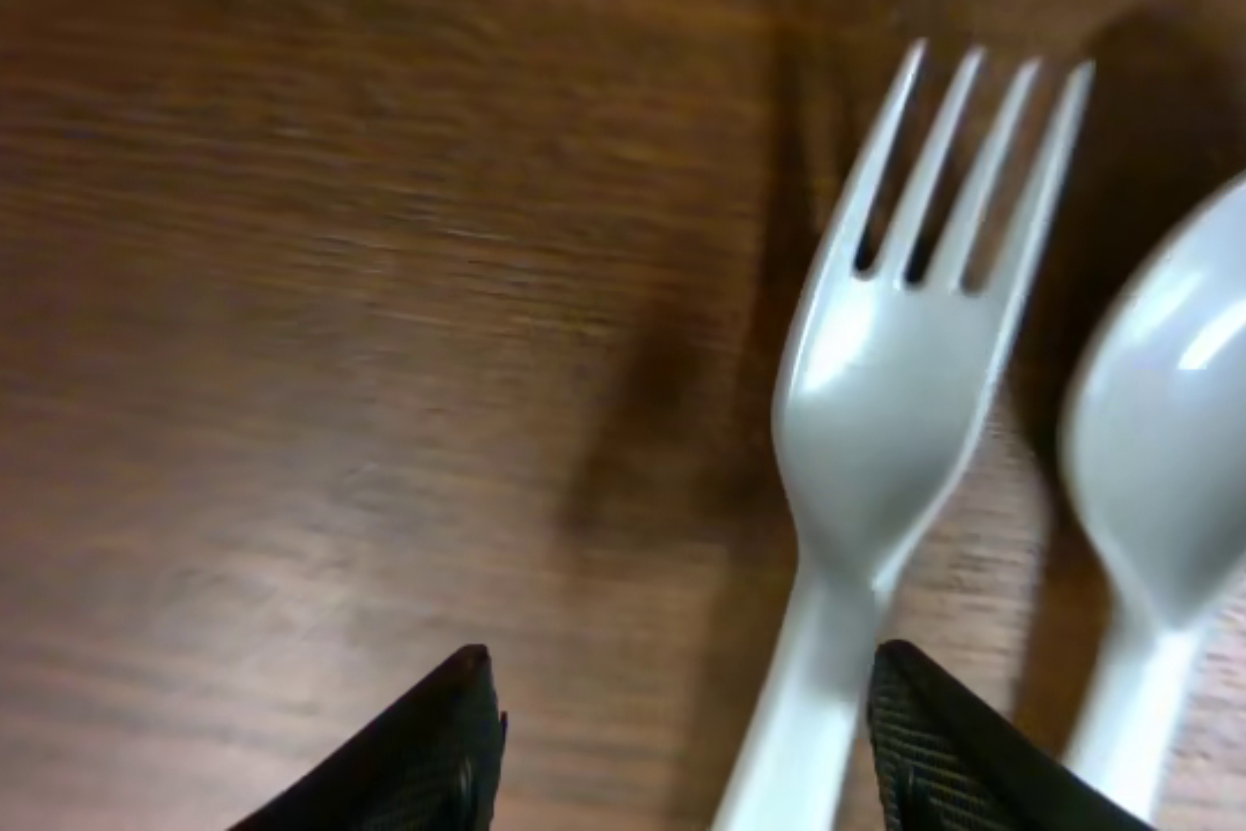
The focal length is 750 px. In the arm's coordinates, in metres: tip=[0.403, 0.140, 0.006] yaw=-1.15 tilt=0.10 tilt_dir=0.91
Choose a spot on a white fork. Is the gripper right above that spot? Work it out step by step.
White fork: at (898, 345)
Where the gripper would land: (692, 603)
Gap right in the image ≈ 0.024 m
Gap up in the image ≈ 0.042 m
Image right, in the arm's axes = (cos(yaw), sin(yaw)) = (cos(-1.15), sin(-1.15)) = (0.408, -0.913)
Image up, in the arm's axes = (-sin(yaw), cos(yaw)) = (0.913, 0.408)
Move = gap right × image right + gap up × image up = 0.024 × (0.408, -0.913) + 0.042 × (0.913, 0.408) = (0.048, -0.005) m
New position = tip + move = (0.403, 0.140) + (0.048, -0.005) = (0.451, 0.135) m
Distance to move = √(0.048² + (-0.005)²) = 0.048 m
Lined up (within 0.02 m)? 0.048 ≥ 0.02, so no
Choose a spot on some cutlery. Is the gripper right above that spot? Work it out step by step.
Cutlery: at (1240, 345)
Where the gripper would land: (692, 603)
Gap right in the image ≈ 0.064 m
Gap up in the image ≈ 0.043 m
Image right, in the arm's axes = (cos(yaw), sin(yaw)) = (cos(-1.15), sin(-1.15)) = (0.408, -0.913)
Image up, in the arm's axes = (-sin(yaw), cos(yaw)) = (0.913, 0.408)
Move = gap right × image right + gap up × image up = 0.064 × (0.408, -0.913) + 0.043 × (0.913, 0.408) = (0.065, -0.041) m
New position = tip + move = (0.403, 0.140) + (0.065, -0.041) = (0.468, 0.099) m
Distance to move = √(0.065² + (-0.041)²) = 0.077 m
Lined up (within 0.02 m)? 0.077 ≥ 0.02, so no
